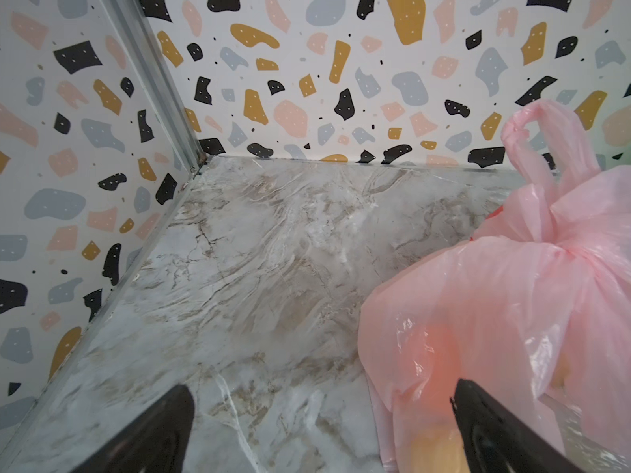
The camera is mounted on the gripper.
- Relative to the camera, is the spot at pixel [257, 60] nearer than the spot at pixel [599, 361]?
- No
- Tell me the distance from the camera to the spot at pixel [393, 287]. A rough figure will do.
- Around 0.20 m
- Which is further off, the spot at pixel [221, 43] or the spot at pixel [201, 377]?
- The spot at pixel [221, 43]
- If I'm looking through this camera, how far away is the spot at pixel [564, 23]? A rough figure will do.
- Around 0.31 m
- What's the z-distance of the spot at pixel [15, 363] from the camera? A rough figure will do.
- Around 0.28 m
